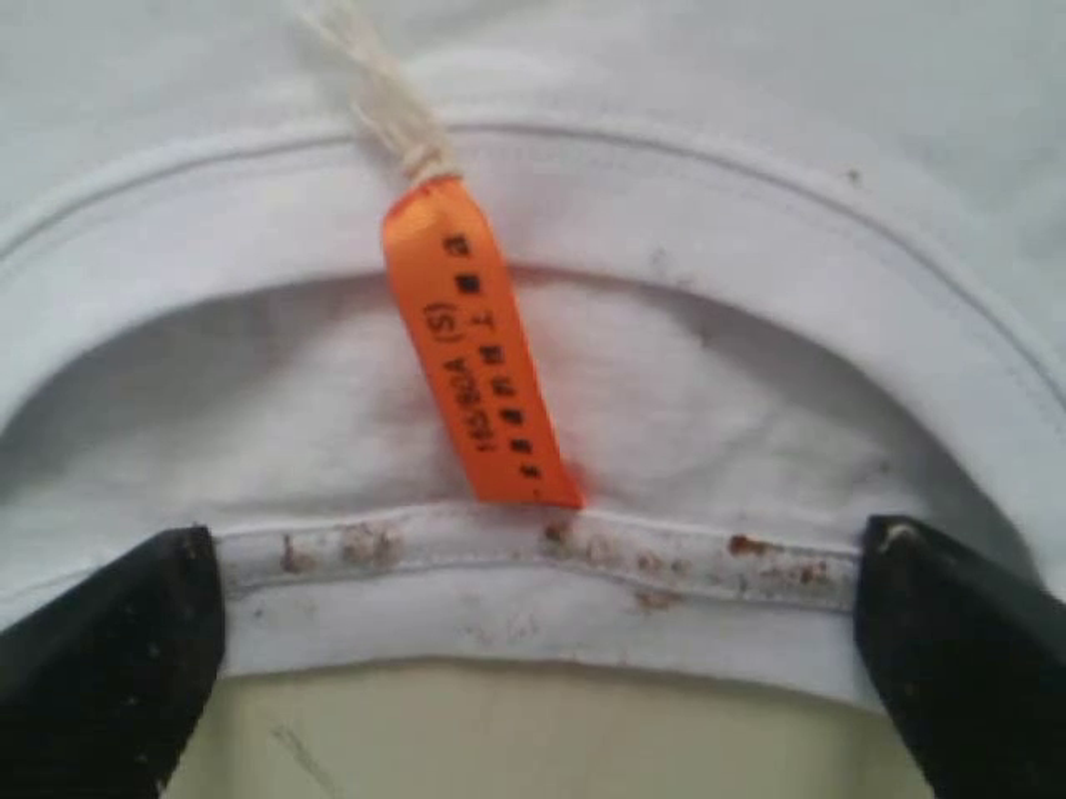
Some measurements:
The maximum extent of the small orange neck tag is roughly 4.7 cm.
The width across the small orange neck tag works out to 1.4 cm.
